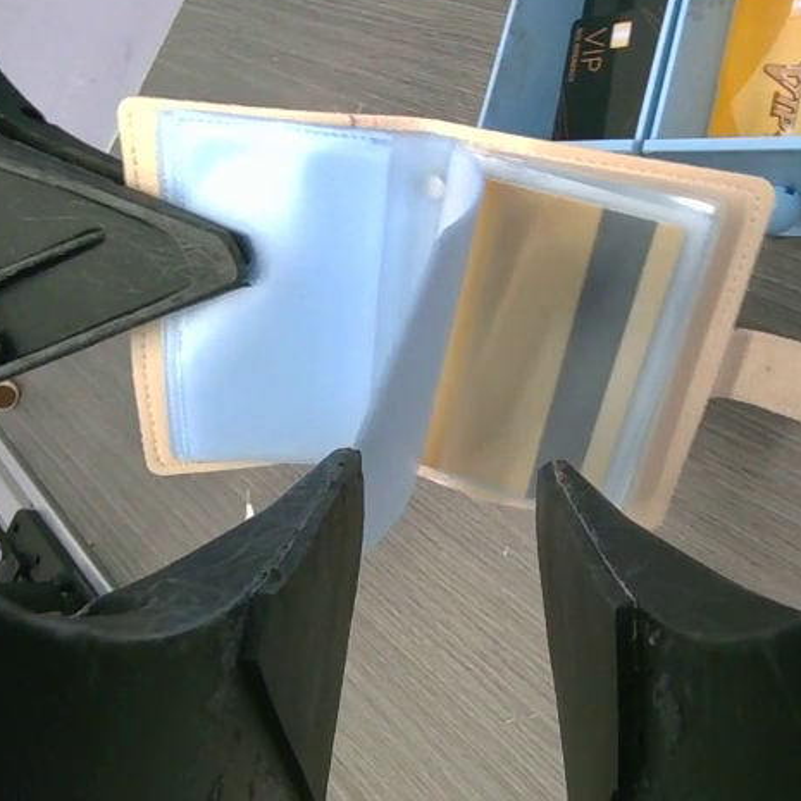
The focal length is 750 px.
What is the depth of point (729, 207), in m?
0.160
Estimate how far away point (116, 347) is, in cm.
52.7
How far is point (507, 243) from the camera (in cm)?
17.9
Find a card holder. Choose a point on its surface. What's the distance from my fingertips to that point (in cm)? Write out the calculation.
Where the fingertips would meet: pixel (446, 474), depth ≈ 14.9 cm
Card holder: pixel (481, 345), depth ≈ 19.1 cm
Forward = object depth − fingertip depth = 19.1 − 14.9 = 4.2 cm
Right of the fingertips ≈ 0.8 cm
Down from the fingertips ≈ -2.8 cm
Total distance = √(forward² + right² + down²) = √(4.2² + 0.8² + (-2.8)²) = 5.1 cm
